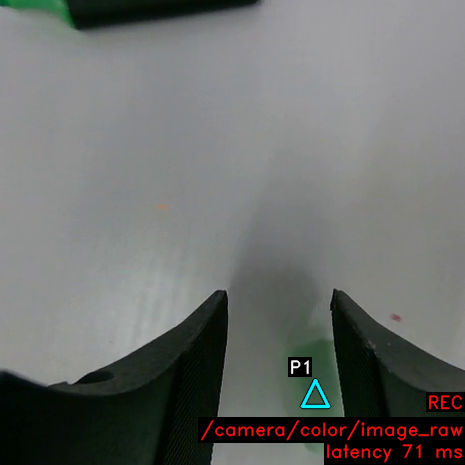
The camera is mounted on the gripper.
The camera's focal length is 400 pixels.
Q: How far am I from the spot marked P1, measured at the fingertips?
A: about 0.044 metres
